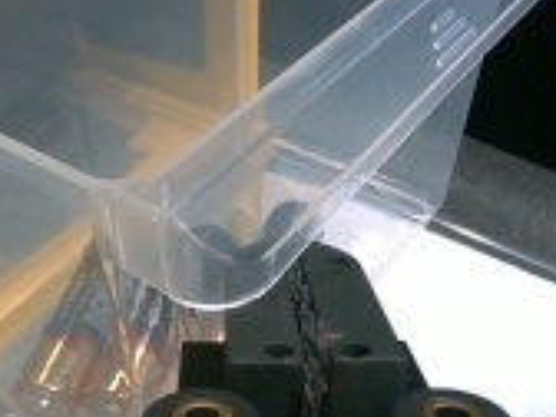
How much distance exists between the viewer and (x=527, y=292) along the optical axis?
1.526ft

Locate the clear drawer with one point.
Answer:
(312,81)

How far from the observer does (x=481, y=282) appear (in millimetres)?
470

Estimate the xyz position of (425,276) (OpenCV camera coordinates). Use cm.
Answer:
(9.4, 4.5, 47.2)

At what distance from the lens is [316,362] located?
8.3 cm

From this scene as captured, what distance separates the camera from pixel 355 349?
3.31 inches

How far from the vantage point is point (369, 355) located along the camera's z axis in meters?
0.08

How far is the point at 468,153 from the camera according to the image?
1.41 meters

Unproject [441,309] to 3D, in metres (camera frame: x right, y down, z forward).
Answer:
(0.101, 0.063, 0.451)

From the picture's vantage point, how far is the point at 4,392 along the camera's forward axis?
14.4 cm

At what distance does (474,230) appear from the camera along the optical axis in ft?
4.65
